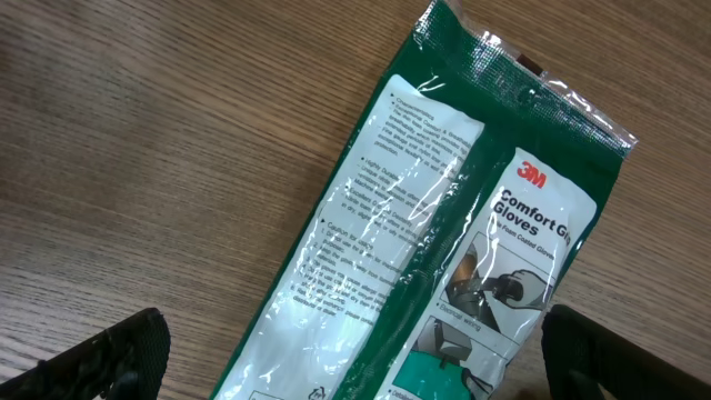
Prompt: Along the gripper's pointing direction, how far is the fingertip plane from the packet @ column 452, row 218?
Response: Something like 8.3 cm.

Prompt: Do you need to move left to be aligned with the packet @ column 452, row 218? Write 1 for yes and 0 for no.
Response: 0

